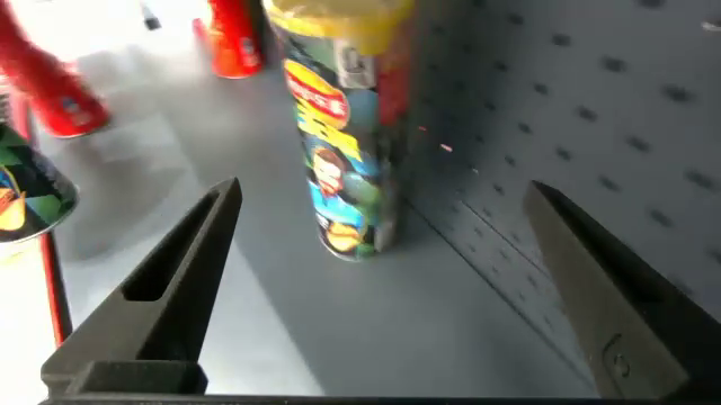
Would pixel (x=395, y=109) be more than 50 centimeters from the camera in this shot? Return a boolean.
False
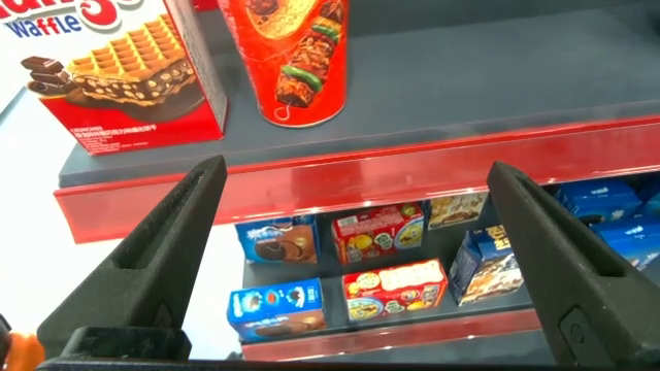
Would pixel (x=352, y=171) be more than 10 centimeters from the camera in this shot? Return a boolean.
True
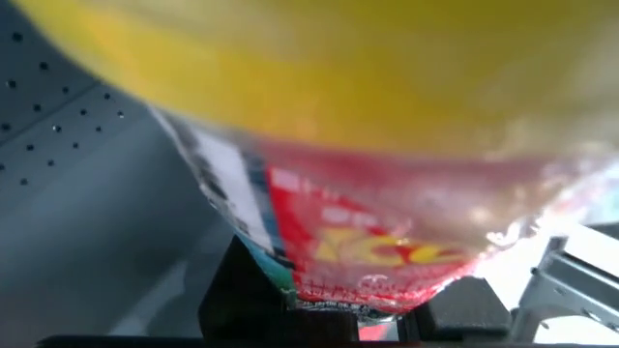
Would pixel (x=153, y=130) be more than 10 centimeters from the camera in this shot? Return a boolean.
True
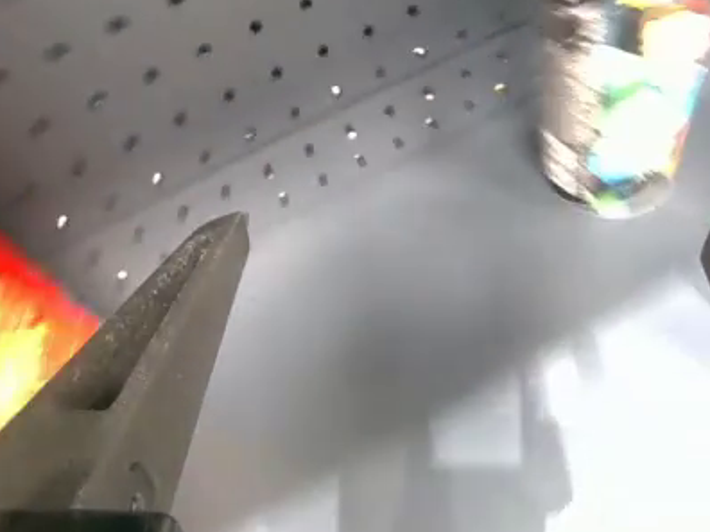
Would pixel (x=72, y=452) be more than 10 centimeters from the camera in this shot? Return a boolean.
False
